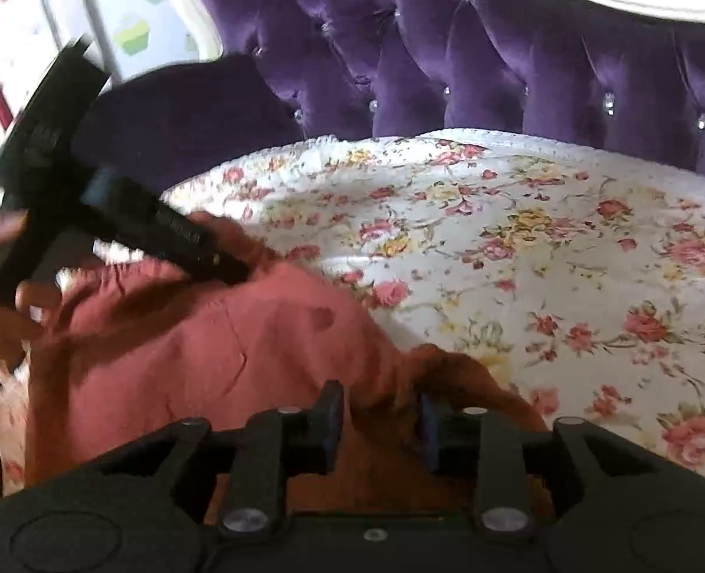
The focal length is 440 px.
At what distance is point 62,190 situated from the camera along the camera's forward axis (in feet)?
0.58

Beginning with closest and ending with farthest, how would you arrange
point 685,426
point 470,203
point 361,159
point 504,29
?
point 685,426, point 470,203, point 504,29, point 361,159

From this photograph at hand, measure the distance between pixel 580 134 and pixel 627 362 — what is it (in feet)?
0.89

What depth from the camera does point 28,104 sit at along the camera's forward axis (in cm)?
15.9

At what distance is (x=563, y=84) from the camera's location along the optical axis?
13.45 inches

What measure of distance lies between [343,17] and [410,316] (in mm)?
426

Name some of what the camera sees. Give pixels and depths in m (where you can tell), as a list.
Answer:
- purple tufted sofa (491, 50): 0.383 m
- cover (550, 256): 0.233 m
- pants (195, 350)

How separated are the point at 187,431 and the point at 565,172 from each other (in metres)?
0.32

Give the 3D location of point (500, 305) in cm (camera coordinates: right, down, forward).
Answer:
(7.4, 1.0, 21.1)

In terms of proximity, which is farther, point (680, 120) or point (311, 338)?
point (680, 120)

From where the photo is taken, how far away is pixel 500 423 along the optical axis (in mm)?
87

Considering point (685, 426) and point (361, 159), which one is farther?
point (361, 159)

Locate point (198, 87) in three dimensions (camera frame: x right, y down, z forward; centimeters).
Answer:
(-21.1, -26.7, 52.7)

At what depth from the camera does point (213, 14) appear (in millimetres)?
521

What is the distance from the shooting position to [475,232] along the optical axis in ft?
0.90

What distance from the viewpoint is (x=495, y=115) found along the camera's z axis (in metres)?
0.41

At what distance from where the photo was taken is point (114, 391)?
0.18 meters

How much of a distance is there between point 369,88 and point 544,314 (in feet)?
1.35
